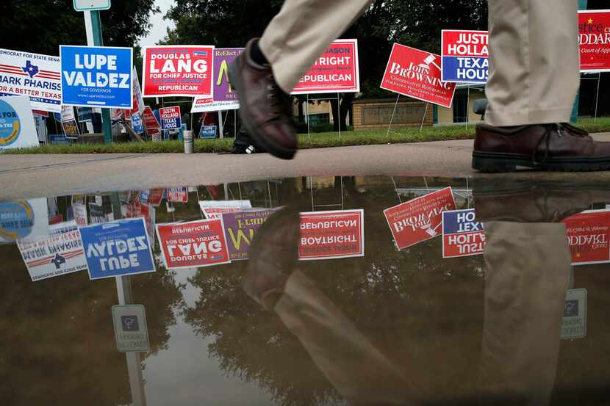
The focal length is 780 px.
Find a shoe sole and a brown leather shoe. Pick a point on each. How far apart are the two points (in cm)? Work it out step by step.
Shoe sole: at (251, 125), depth ≈ 174.0 cm
Brown leather shoe: at (264, 106), depth ≈ 173.2 cm
Offset in the image plane ≈ 5.1 cm
Depth offset = 174.0 − 173.2 = 0.8 cm
Distance = √(offset in the image plane² + depth offset²) = √(5.1² + 0.8²) = 5.2 cm
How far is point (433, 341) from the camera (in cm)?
109.9
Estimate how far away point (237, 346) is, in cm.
111.1
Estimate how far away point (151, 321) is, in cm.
117.7
